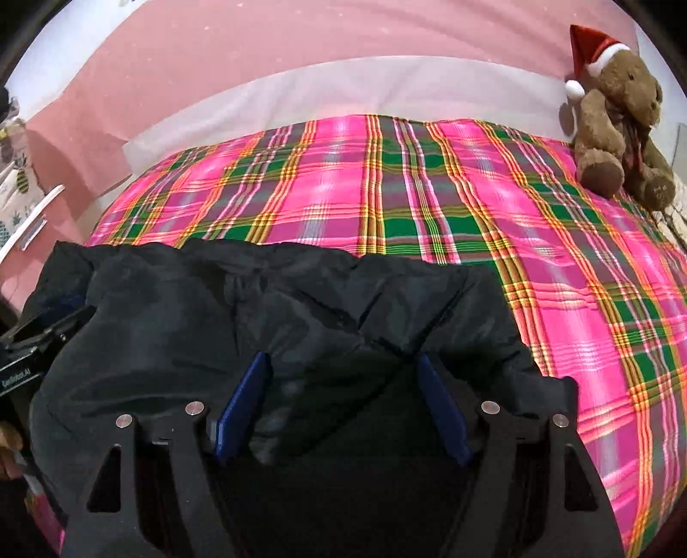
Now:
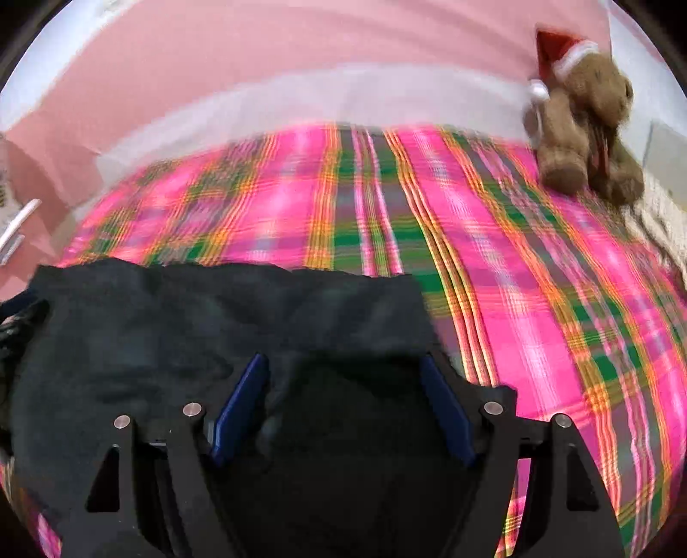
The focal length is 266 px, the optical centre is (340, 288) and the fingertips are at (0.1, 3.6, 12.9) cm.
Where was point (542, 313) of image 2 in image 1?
[592, 309]
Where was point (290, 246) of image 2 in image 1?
[339, 233]
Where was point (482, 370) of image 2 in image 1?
[541, 363]
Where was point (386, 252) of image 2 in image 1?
[442, 242]
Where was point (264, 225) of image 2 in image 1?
[307, 211]
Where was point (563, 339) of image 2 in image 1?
[611, 337]
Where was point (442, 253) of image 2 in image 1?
[497, 244]
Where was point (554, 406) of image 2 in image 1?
[604, 402]
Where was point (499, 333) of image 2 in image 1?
[554, 326]
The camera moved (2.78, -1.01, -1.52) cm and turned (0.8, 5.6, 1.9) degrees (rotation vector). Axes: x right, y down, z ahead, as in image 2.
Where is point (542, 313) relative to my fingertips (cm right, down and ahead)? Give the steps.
In image 1: (592, 309)
Lens distortion: too large to triangulate
Depth by eye ≈ 21.5 cm
Right of the camera ≈ 20.9 cm
Down from the camera ≈ 2.5 cm
Offset = (right, down, depth) − fingertips = (20.9, 2.5, 21.5) − (0.1, 3.6, 12.9) = (20.8, -1.1, 8.6) cm
Between the fingers? no
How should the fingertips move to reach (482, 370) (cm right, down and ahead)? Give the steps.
In image 1: (541, 363)
Lens distortion: too large to triangulate
Depth by eye ≈ 18.7 cm
Right of the camera ≈ 11.6 cm
Down from the camera ≈ 6.7 cm
Offset = (right, down, depth) − fingertips = (11.6, 6.7, 18.7) − (0.1, 3.6, 12.9) = (11.5, 3.1, 5.8) cm
Between the fingers? no
